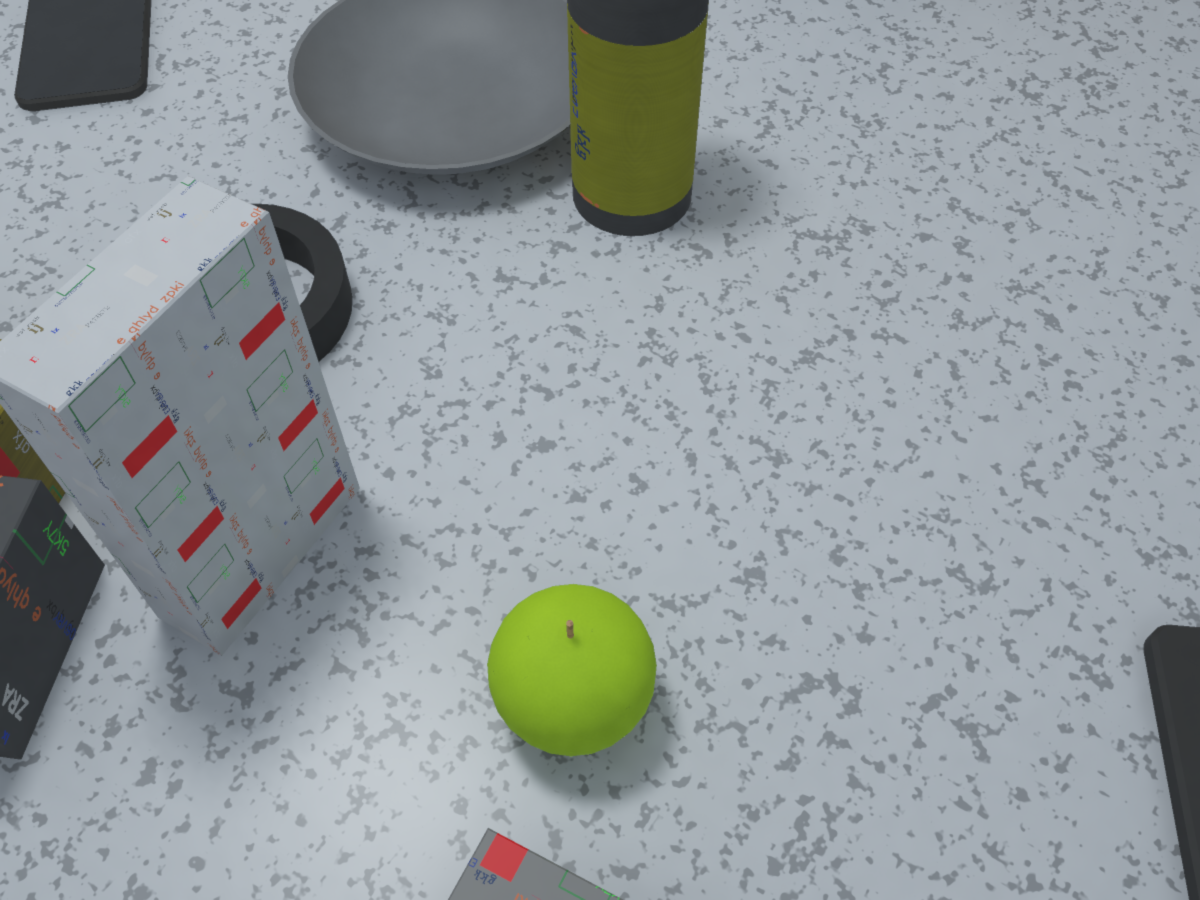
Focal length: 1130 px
how far apart the box near (186, 410) and the bowl near (435, 81)
Reply in plain English. A string stretched from the box near (186, 410) to the bowl near (435, 81) would measure 36.0 centimeters.
I want to know how far the point at (200, 534) is from the point at (292, 498). Reply in plain English. The segment joining the point at (200, 534) and the point at (292, 498) has a length of 5.3 centimeters.
the box near (186, 410) vs the bowl near (435, 81), which is further away
Reply in plain English. Looking at the box near (186, 410) and the bowl near (435, 81), the one further back is the bowl.
How much is the distance from the point at (525, 73) to the point at (568, 477)? Reply in plain English. A straight line from the point at (525, 73) to the point at (568, 477) would be 28.6 centimeters long.
